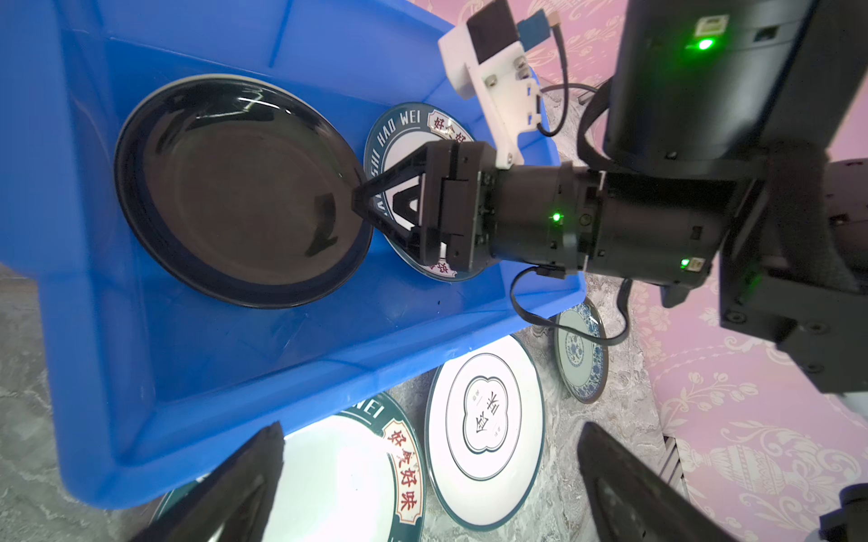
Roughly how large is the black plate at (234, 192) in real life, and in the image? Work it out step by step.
True span ≈ 14.5 cm
Edge pixels: (208, 295), (279, 89)
Span in pixels = √((279 - 208)² + (295 - 89)²) = 218 px
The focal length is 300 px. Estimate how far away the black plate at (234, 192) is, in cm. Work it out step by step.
Distance from the camera = focal length · true span / span in pixels = 300 · 14.5 / 218 = 20.0 cm
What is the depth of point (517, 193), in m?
0.167
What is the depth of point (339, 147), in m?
0.247
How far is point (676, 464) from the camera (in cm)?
64.4
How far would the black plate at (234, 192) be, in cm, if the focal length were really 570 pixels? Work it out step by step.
Distance from the camera = focal length · true span / span in pixels = 570 · 14.5 / 218 = 37.9 cm
